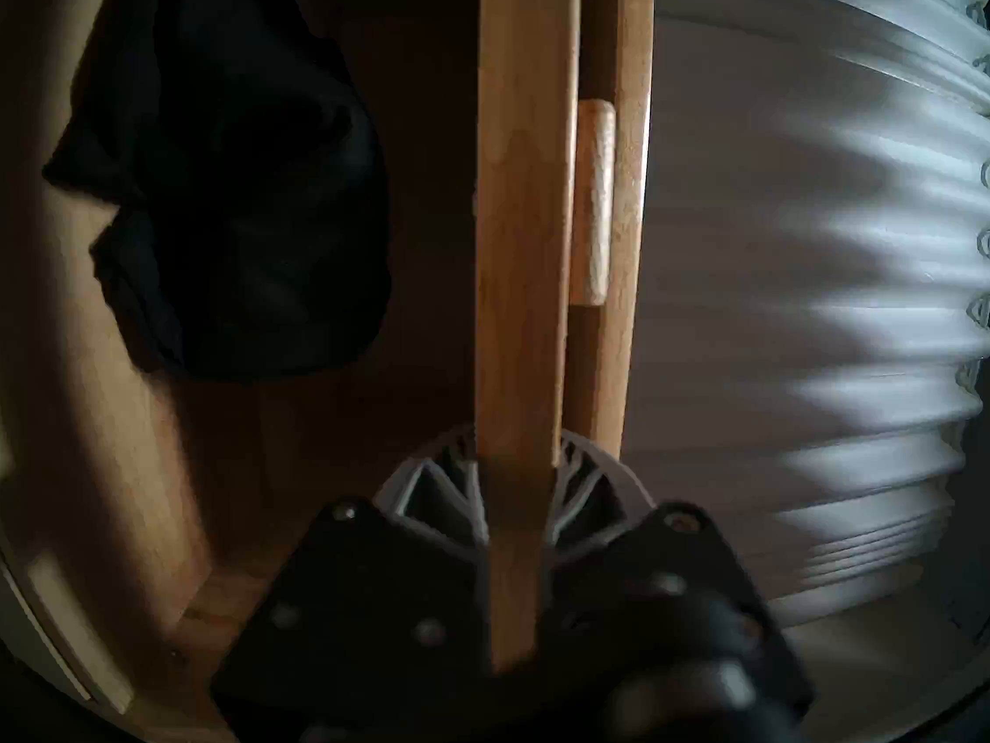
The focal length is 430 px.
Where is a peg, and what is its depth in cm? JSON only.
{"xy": [592, 201], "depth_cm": 12.1}
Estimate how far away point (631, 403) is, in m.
1.099
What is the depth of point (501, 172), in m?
0.090
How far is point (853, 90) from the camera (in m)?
1.004
